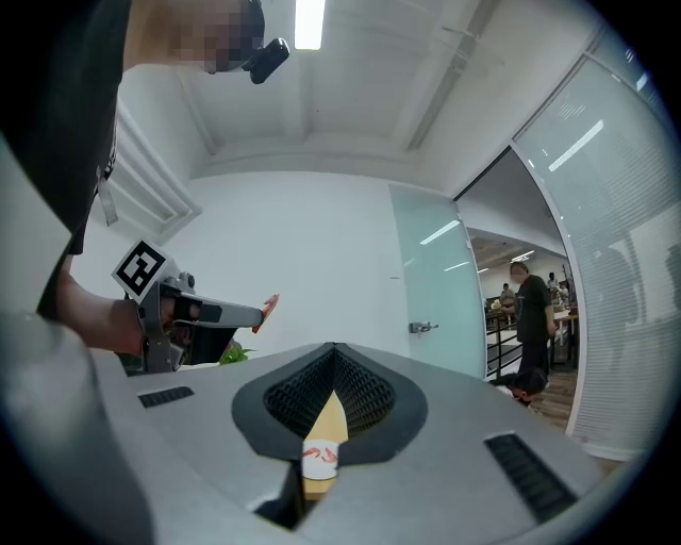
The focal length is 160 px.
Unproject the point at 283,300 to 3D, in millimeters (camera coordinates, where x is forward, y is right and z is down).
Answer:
(1122, -407, 242)

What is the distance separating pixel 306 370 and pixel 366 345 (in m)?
1.156

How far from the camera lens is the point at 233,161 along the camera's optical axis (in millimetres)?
1627

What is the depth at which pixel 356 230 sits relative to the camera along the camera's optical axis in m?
1.352

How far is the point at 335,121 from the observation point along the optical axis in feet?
5.582

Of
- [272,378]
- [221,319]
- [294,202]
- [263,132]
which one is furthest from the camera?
[263,132]

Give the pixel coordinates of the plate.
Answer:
(318, 465)

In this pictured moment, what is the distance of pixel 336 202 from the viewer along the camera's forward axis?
1.413 metres

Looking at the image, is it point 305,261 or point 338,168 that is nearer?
point 305,261

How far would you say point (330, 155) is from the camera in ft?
6.023

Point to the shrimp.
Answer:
[270, 310]

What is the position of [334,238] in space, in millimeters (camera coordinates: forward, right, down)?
(1304, -41, -233)

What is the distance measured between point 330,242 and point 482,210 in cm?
251.5

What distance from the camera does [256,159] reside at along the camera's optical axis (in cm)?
167.5

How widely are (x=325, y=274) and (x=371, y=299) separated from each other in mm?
405

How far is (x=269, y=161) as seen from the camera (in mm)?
1691

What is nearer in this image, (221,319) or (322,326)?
(221,319)

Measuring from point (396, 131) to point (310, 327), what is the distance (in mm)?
2647

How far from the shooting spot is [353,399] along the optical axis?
7.4 cm
